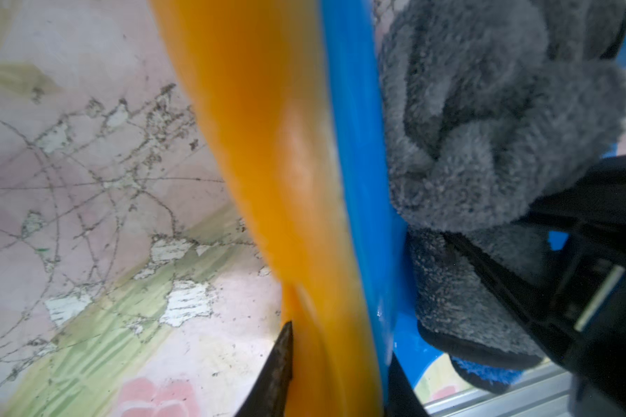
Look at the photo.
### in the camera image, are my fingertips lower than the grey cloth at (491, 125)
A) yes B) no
A

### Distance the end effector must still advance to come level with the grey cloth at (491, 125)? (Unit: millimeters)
10 millimetres

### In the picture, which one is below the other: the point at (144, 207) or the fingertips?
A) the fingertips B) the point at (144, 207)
A

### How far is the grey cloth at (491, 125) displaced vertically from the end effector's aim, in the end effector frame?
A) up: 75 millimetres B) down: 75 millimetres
A

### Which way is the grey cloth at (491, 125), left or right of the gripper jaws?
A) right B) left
A

